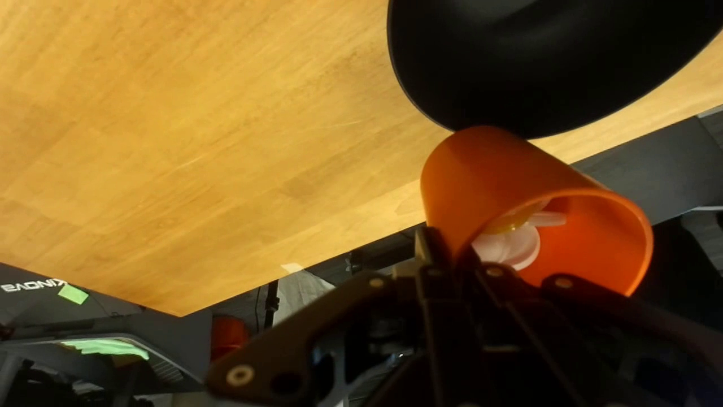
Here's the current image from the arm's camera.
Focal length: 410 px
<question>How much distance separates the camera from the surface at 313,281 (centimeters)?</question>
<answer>196 centimetres</answer>
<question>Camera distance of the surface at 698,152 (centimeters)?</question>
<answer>80 centimetres</answer>
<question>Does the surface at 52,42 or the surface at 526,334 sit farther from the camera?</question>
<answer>The surface at 52,42</answer>
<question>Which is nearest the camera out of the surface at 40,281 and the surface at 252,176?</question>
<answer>The surface at 252,176</answer>
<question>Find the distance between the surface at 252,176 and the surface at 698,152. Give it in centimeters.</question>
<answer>86 centimetres</answer>
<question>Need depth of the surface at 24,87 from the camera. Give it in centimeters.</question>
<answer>30 centimetres</answer>
